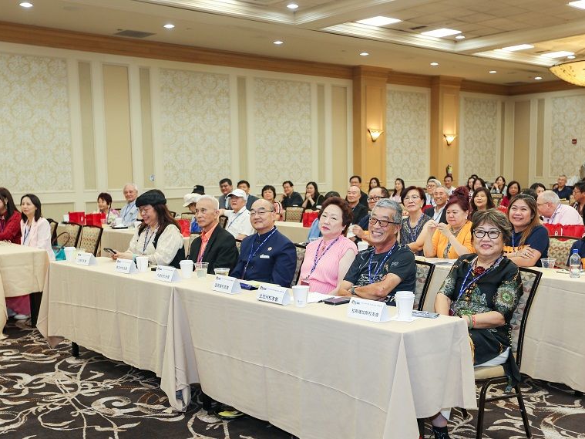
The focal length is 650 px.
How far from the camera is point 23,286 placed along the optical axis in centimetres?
580

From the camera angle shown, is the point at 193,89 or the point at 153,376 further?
the point at 193,89

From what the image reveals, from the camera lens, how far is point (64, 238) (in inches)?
275

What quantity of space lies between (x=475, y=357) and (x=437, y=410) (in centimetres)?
51

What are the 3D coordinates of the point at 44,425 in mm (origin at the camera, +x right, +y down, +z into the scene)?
(-1384, 1148, 3656)

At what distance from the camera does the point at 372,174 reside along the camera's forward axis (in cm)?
1443

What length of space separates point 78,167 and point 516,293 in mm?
8818

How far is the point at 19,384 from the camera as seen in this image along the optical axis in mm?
4382

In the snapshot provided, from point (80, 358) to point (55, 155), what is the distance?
621 cm

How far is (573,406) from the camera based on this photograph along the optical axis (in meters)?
3.76

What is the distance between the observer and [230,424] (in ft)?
11.8

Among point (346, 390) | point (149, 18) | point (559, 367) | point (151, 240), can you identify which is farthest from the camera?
point (149, 18)

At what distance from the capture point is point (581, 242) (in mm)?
4402

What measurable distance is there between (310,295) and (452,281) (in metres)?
0.75

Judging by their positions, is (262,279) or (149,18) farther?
(149,18)

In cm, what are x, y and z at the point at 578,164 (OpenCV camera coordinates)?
(749, -143, 1682)

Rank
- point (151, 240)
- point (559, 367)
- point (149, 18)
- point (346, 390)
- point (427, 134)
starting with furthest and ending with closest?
point (427, 134) → point (149, 18) → point (151, 240) → point (559, 367) → point (346, 390)

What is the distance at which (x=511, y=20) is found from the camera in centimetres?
1032

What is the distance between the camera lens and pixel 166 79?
11.4 m

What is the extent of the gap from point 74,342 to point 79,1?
522 centimetres

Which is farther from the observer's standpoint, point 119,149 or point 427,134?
point 427,134

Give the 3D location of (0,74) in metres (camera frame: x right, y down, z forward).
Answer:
(-4.34, -2.15, 9.75)

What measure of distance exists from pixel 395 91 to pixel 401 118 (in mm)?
652
